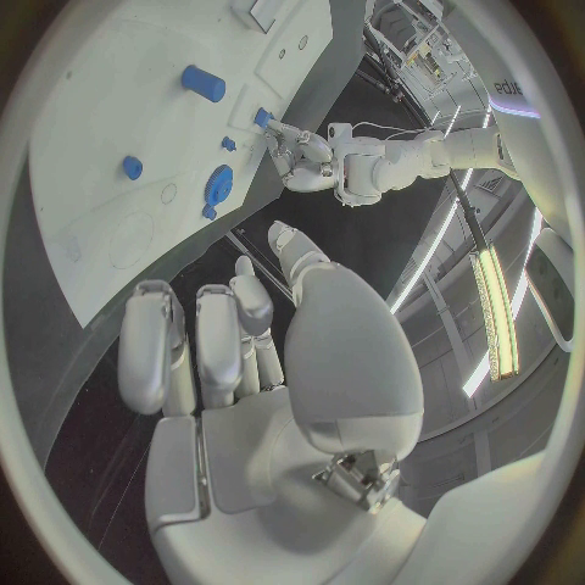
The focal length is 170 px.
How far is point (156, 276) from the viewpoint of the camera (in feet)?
0.737

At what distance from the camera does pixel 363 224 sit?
108.4 cm

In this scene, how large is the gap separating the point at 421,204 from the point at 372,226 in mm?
504

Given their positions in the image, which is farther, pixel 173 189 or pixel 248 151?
pixel 248 151

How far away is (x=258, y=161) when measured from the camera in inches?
13.11

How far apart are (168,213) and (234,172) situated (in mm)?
150

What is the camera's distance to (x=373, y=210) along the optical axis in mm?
1044

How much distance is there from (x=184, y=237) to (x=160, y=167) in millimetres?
146

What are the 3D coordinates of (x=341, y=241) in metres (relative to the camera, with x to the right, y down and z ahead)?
(0.400, -0.293, 1.134)

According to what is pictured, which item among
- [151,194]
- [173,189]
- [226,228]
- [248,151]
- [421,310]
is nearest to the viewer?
[151,194]

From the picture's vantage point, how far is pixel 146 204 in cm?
13.0

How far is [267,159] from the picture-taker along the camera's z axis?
36.6cm

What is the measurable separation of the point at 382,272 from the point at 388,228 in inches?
10.99

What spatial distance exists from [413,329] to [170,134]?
10.182 feet

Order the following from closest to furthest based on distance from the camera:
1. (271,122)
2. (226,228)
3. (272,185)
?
(271,122), (226,228), (272,185)

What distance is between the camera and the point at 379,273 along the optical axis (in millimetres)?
1175

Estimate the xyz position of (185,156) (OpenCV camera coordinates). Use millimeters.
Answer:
(-110, -119, 137)

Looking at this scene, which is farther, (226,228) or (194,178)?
(226,228)

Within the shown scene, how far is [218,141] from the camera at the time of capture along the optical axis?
17.9 centimetres

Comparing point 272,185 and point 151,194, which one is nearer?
point 151,194

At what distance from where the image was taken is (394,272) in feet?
3.820

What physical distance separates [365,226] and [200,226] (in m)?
1.130

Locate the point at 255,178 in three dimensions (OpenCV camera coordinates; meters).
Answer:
(-0.081, -0.236, 0.384)
